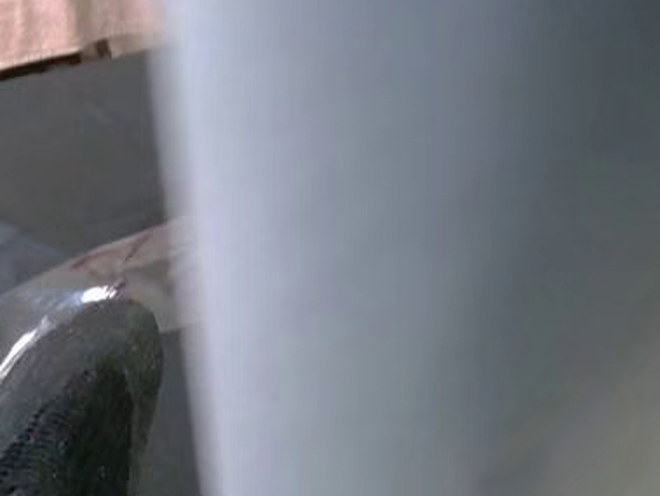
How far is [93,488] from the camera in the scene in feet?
0.236

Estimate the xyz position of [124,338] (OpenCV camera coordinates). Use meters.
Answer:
(-0.025, 0.011, 0.086)

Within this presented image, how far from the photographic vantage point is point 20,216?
11.46 inches

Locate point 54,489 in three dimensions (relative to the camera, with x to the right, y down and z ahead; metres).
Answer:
(-0.026, 0.023, 0.064)

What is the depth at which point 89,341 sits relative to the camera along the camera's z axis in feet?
0.269

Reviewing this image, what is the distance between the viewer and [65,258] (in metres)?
0.273

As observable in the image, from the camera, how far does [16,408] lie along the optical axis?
0.068 meters

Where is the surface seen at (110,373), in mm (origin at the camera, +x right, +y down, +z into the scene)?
(-25, 14, 79)

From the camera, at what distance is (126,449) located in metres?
0.080

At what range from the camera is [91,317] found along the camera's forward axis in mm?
91

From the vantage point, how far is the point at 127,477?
0.081 m

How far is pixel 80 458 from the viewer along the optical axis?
70 mm
